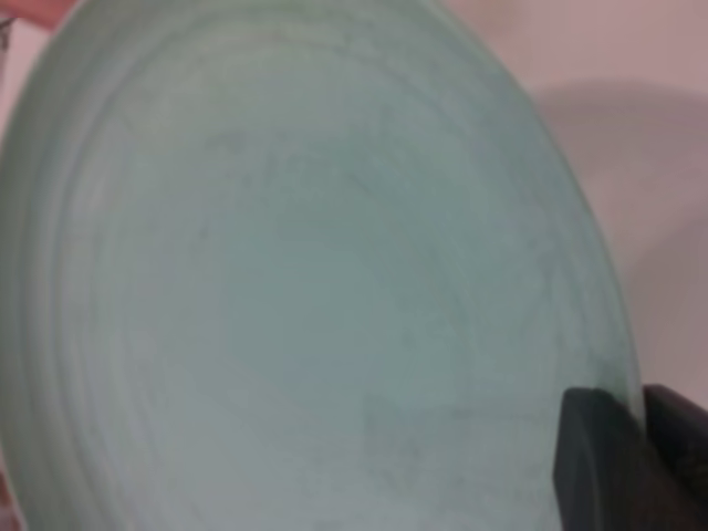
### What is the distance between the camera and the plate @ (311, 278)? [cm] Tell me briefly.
The camera is separated from the plate @ (311, 278) by 17.6 cm.

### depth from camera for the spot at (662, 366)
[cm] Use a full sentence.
The camera is separated from the spot at (662, 366) by 23.5 cm.

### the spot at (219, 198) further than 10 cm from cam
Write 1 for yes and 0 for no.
1

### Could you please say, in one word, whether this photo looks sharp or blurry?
Blurry

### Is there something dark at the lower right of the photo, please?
Yes, there is.

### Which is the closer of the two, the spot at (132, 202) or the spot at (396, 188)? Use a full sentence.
Of the two, the spot at (132, 202) and the spot at (396, 188), the one nearest the camera is the spot at (396, 188).

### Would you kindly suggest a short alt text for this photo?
Close-up of a pale, rounded, plate-like object

